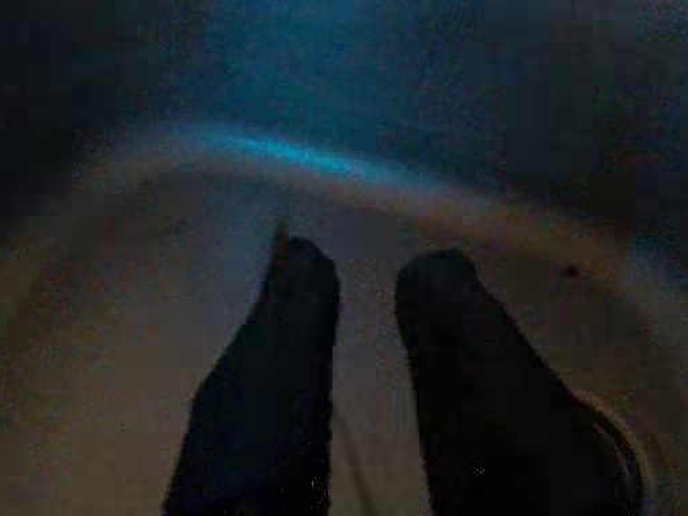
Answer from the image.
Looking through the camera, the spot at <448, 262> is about 9.3 centimetres away.
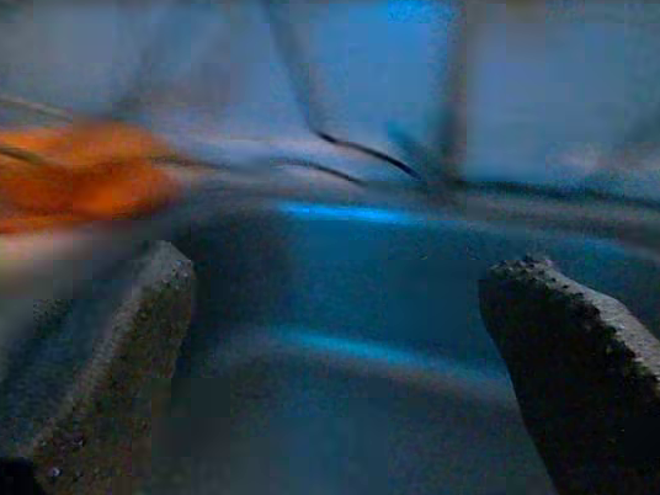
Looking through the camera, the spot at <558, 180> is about 50.3 centimetres away.
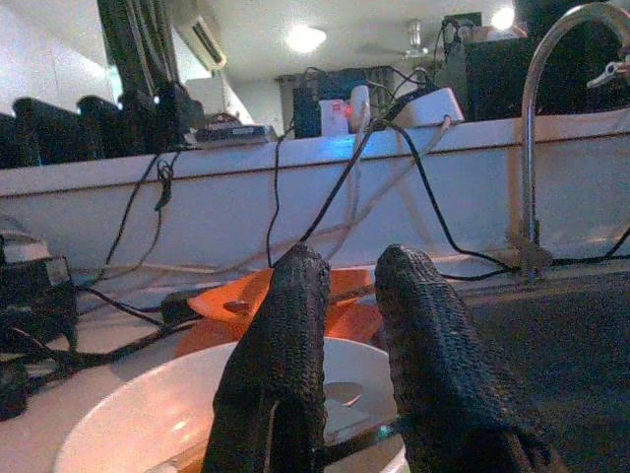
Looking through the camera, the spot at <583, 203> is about 59.0 centimetres away.
